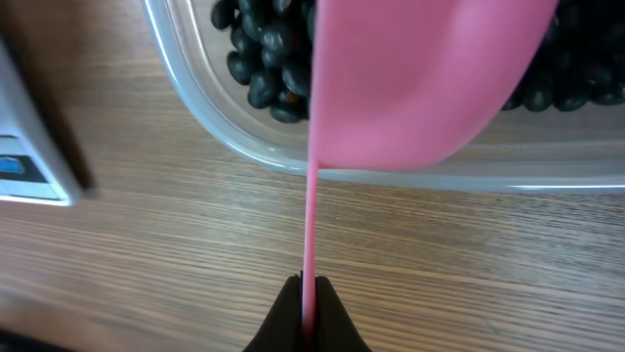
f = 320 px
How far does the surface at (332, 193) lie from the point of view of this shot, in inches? 7.2
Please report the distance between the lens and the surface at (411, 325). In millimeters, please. 212
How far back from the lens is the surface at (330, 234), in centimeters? 19.6
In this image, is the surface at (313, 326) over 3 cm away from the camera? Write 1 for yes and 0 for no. 1
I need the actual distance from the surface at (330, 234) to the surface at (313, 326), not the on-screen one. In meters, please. 0.124
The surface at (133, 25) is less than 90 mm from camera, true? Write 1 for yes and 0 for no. 0
